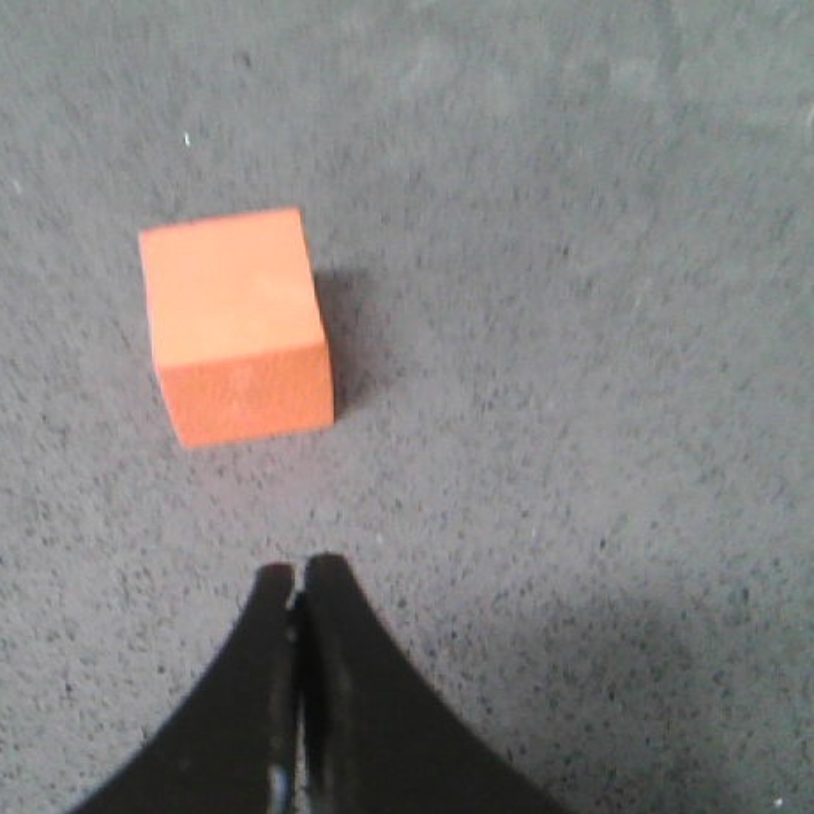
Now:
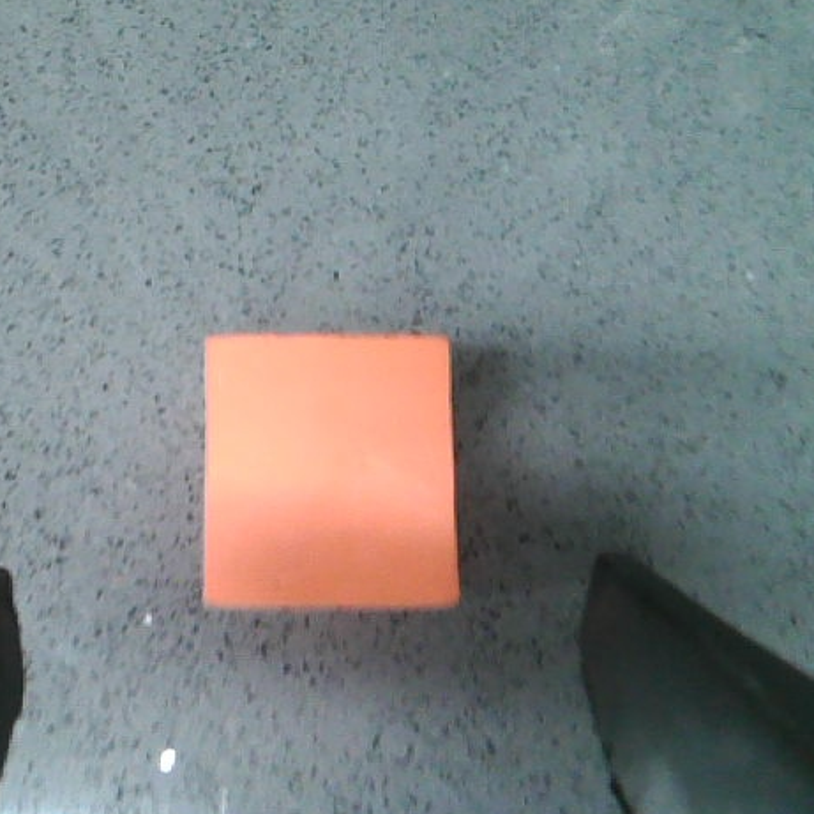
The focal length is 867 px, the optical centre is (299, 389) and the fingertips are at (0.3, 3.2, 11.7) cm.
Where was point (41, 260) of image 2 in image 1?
[30, 266]
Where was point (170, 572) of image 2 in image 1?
[145, 437]
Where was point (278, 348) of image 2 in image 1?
[187, 231]
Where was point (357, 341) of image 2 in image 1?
[239, 219]
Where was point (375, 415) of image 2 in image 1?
[255, 255]
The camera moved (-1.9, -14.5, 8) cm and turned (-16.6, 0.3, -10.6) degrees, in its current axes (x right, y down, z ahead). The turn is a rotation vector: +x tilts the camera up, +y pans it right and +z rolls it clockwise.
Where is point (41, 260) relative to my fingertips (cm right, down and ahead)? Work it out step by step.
Same point in image 1: (30, 266)
Lens distortion: small
Corrected for the turn = (30, 266) rotated by (16.6, -0.3, 10.6) degrees = (53, -64)
Parallax in y = -64 - 260 = -324 px
Pixels from centre = -64 - 389 = -453 px
Depth = (focal length * move down - pixels from centre * move ahead) / parallax = (867 * (-14.5) - (-453) * 8) / (-324) = (-12571.5 - (-3624)) / (-324) = -8947.5 / (-324) = 27.6 cm
Right of the camera = (x - centre x) * depth / focal length = (41 - 299) * 27.6 / 867 = -8.2 cm
Down from the camera = (y - centre y) * depth / focal length = (260 - 389) * 27.6 / 867 = -4.1 cm
From the fingertips = (right, down, depth) - fingertips = (-8.2, -4.1, 27.6) - (0.3, 3.2, 11.7) = (-8.5, -7.3, 15.9) cm
Between the fingers? no
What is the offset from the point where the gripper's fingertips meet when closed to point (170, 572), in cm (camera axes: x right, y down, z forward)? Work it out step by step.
Same point in image 1: (145, 437)
Lens distortion: small
Corrected for the turn = (145, 437) rotated by (16.6, -0.3, 10.6) degrees = (153, 152)
Parallax in y = 152 - 572 = -420 px
Pixels from centre = 152 - 389 = -237 px
Depth = (focal length * move down - pixels from centre * move ahead) / parallax = (867 * (-14.5) - (-237) * 8) / (-420) = (-12571.5 - (-1896)) / (-420) = -10675.5 / (-420) = 25.4 cm
Right of the camera = (x - centre x) * depth / focal length = (170 - 299) * 25.4 / 867 = -3.8 cm
Down from the camera = (y - centre y) * depth / focal length = (572 - 389) * 25.4 / 867 = 5.4 cm
From the fingertips = (right, down, depth) - fingertips = (-3.8, 5.4, 25.4) - (0.3, 3.2, 11.7) = (-4.1, 2.2, 13.7) cm
Between the fingers? no
